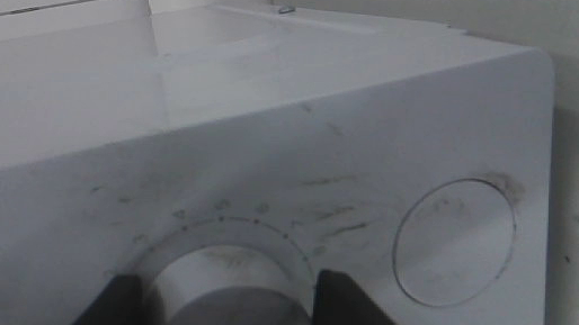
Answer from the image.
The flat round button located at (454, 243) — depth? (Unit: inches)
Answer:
5.7
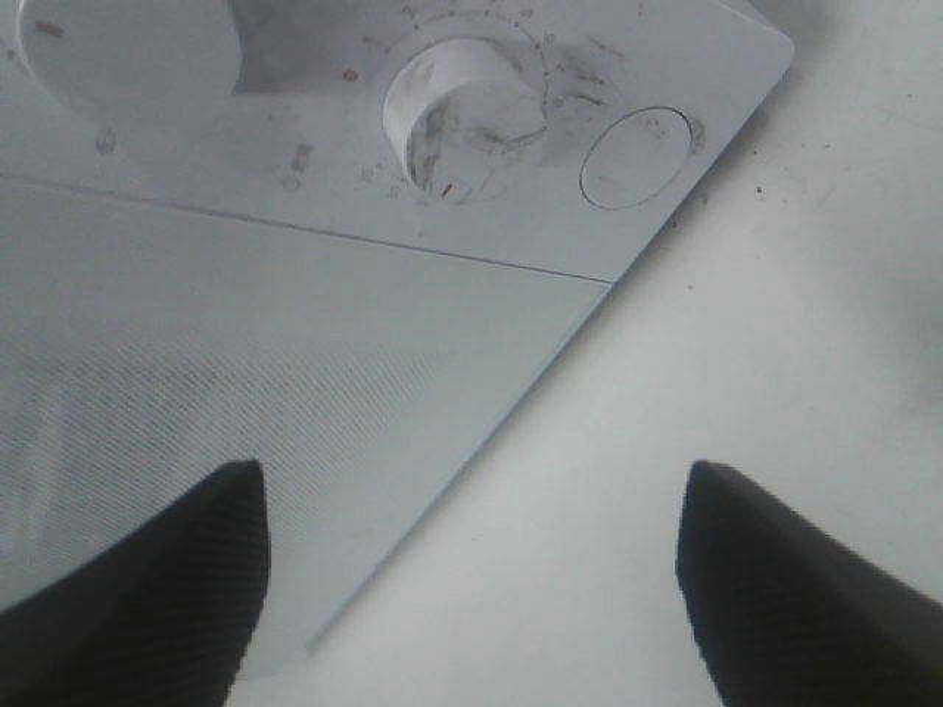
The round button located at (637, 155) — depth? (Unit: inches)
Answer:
8.5
